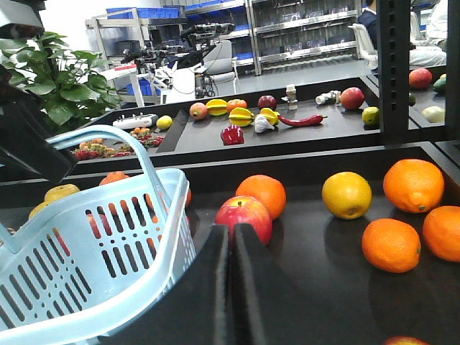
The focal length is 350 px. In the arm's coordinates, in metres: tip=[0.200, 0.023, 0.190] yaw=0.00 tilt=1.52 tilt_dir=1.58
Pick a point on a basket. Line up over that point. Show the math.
Basket: pixel (132, 297)
Going straight down, the gripper lands: below the picture
Error right in the picture ≈ -0.088 m
Error up in the picture ≈ 0.109 m
Picture right, in the arm's axes = (cos(yaw), sin(yaw)) = (cos(0.00), sin(0.00)) = (1.000, 0.000)
Picture up, in the arm's axes = (-sin(yaw), cos(yaw)) = (0.000, 1.000)
Move = error right × picture right + error up × picture up = -0.088 × (1.000, 0.000) + 0.109 × (0.000, 1.000) = (-0.088, 0.109) m
Goal = tip + move = (0.200, 0.023) + (-0.088, 0.109) = (0.112, 0.132) m
Distance to move = √((-0.088)² + 0.109²) = 0.140 m
Lined up before the move (within 0.02 m)? 0.140 ≥ 0.02, so no
